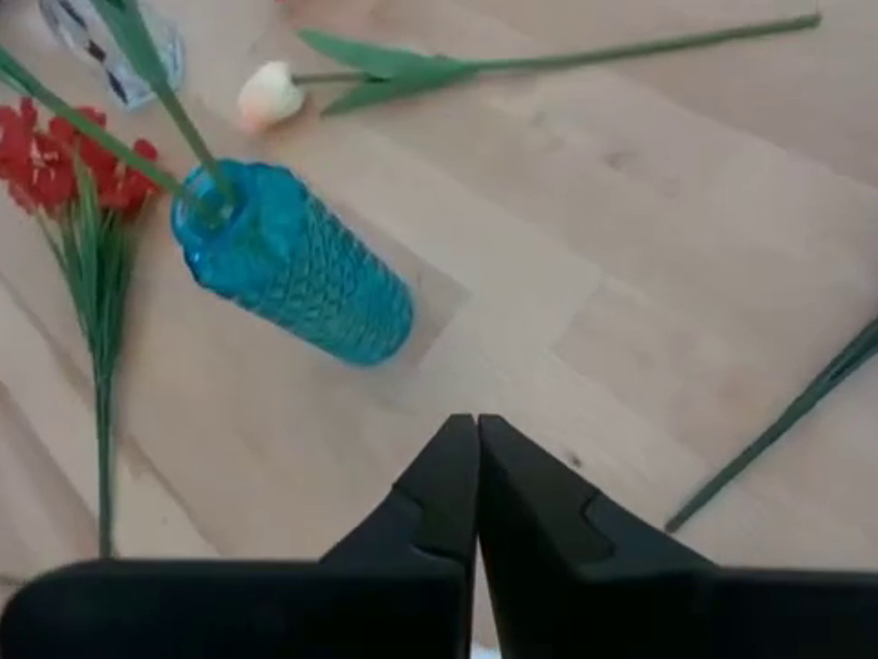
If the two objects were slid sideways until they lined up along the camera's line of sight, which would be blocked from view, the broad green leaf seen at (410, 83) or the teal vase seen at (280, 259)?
The broad green leaf.

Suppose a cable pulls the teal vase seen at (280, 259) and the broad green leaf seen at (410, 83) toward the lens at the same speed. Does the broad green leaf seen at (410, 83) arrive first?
No.

